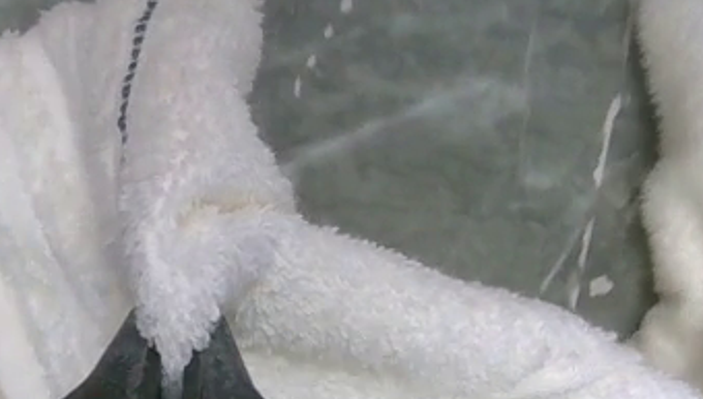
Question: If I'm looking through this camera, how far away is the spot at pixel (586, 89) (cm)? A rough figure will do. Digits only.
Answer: 31

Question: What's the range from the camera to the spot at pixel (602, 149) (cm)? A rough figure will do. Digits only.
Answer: 31

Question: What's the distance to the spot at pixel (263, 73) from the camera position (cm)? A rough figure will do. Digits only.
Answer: 27

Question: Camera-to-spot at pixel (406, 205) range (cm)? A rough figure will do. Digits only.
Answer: 29

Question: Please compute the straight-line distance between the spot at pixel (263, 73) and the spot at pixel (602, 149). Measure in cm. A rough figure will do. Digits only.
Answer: 12

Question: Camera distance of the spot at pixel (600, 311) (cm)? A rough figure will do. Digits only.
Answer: 31

